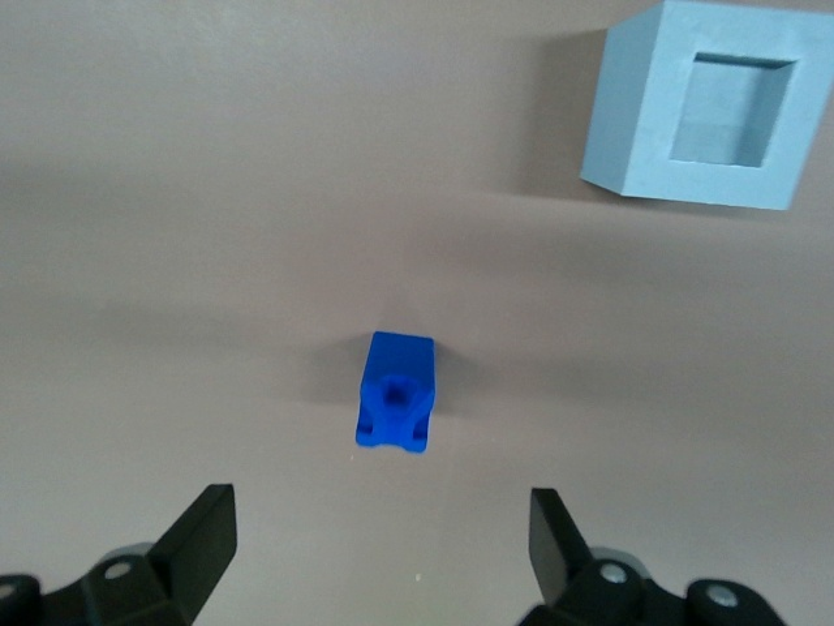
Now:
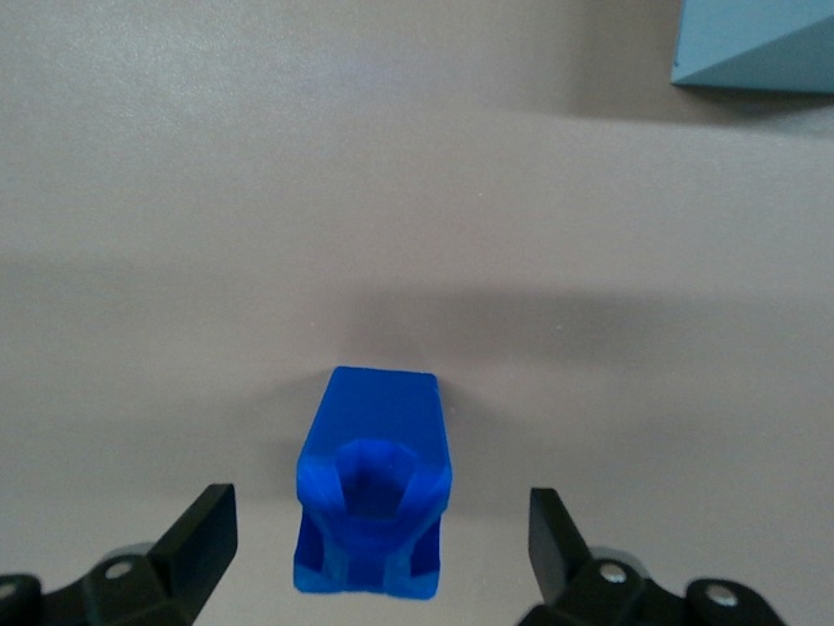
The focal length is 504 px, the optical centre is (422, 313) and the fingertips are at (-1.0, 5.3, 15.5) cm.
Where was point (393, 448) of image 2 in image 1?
[407, 380]
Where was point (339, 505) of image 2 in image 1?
[380, 403]
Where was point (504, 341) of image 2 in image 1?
[475, 320]
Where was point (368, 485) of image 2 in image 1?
[394, 396]
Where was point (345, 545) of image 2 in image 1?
[383, 422]
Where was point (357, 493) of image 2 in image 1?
[389, 399]
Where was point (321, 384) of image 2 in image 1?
[365, 341]
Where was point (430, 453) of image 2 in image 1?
[426, 383]
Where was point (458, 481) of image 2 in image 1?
[441, 396]
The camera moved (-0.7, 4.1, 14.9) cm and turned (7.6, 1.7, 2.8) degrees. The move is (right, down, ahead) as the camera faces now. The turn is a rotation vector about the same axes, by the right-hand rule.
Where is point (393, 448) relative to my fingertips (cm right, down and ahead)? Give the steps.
Match in image 1: (407, 380)
Lens distortion: small
Without the rotation = (407, 380) rotated by (-7.6, -1.7, -2.8) degrees = (396, 451)
Parallax in x = 396 - 393 = 3 px, too small to triangulate
Depth ~ 15.8 cm
Right of the camera = (x - centre x) * depth / focal length = (393 - 422) * 15.8 / 504 = -0.9 cm
Down from the camera = (y - centre y) * depth / focal length = (448 - 313) * 15.8 / 504 = 4.2 cm
From the fingertips = (right, down, depth) - fingertips = (-0.9, 4.2, 15.8) - (-1.0, 5.3, 15.5) = (0.1, -1.1, 0.3) cm
Is that point where the fingertips would close? maybe
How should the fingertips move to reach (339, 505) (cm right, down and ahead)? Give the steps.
Match in image 1: (380, 403)
Lens distortion: small
Without the rotation = (380, 403) rotated by (-7.6, -1.7, -2.8) degrees = (369, 477)
Parallax in x = 369 - 339 = 30 px
Pixels from centre = 369 - 422 = -53 px
Depth = (focal length * move right - pixels from centre * move ahead) / parallax = (504 * (-0.7) - (-53) * 14.9) / 30 = (-352.8 - (-789.7)) / 30 = 436.9 / 30 = 14.6 cm
Right of the camera = (x - centre x) * depth / focal length = (339 - 422) * 14.6 / 504 = -2.4 cm
Down from the camera = (y - centre y) * depth / focal length = (505 - 313) * 14.6 / 504 = 5.6 cm
From the fingertips = (right, down, depth) - fingertips = (-2.4, 5.6, 14.6) - (-1.0, 5.3, 15.5) = (-1.4, 0.3, -0.9) cm
Is that point where the fingertips would close? yes
